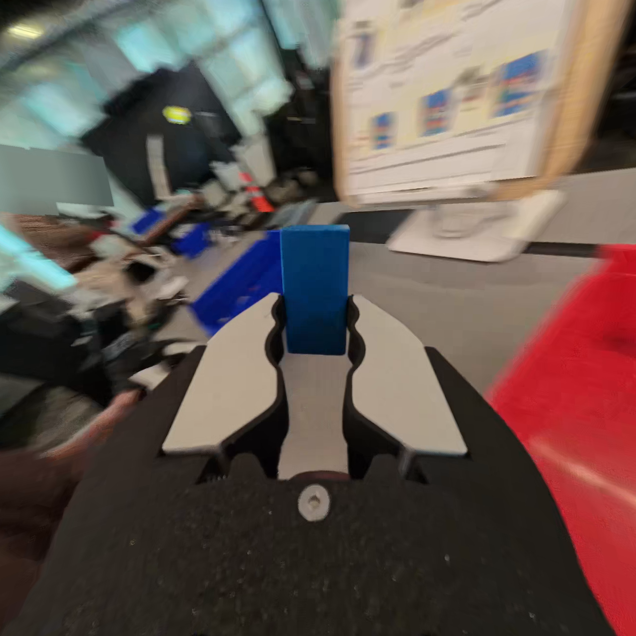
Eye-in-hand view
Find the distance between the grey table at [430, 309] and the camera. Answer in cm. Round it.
39 centimetres
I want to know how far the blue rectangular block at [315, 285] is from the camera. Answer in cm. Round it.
12 centimetres
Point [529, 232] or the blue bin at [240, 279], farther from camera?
The blue bin at [240, 279]
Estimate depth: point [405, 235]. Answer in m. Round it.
0.54 metres
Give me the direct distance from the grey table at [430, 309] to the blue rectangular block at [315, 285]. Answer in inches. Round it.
12 inches
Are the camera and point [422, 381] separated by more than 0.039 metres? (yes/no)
Yes
